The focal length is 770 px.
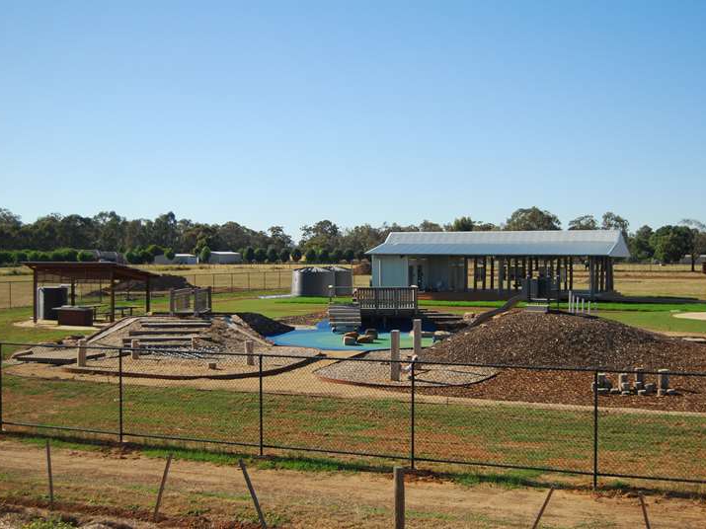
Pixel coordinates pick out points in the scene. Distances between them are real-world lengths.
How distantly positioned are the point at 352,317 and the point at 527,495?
24.9 meters

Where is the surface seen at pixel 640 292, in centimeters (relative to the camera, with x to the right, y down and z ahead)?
(2213, 217, 5848)

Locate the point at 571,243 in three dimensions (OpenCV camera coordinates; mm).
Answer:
(15159, -1472, 52845)

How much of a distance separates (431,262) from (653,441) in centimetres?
4100

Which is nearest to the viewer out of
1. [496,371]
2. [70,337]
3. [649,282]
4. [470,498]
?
[470,498]

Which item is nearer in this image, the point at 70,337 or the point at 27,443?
the point at 27,443

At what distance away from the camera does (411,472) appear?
11632 millimetres

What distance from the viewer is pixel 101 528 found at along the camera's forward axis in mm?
9057

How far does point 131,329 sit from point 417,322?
11016 mm

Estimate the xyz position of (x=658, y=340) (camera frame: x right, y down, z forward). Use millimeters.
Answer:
(9264, 2325, 23042)

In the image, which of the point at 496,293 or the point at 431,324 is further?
the point at 496,293

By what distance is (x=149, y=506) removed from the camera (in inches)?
396

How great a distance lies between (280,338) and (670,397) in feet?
60.0

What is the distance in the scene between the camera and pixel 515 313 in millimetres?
26043

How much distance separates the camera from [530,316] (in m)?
24.3

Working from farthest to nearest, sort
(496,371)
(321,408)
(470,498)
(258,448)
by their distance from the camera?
1. (496,371)
2. (321,408)
3. (258,448)
4. (470,498)

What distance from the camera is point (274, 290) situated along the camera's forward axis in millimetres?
63496

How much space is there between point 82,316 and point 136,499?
81.9ft

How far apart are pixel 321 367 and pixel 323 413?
6.78m

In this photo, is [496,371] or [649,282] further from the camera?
[649,282]

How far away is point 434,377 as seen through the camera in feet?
65.0

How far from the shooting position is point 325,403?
16.6 m

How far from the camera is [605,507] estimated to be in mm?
10025
